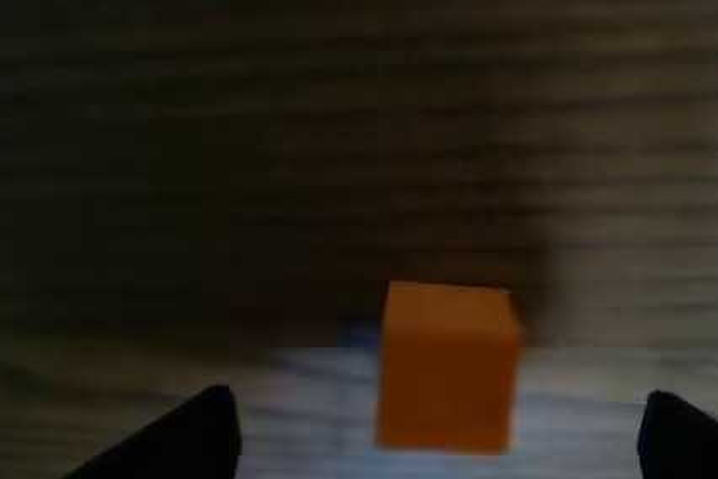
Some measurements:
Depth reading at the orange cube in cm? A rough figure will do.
10 centimeters
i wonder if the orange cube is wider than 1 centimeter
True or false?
true
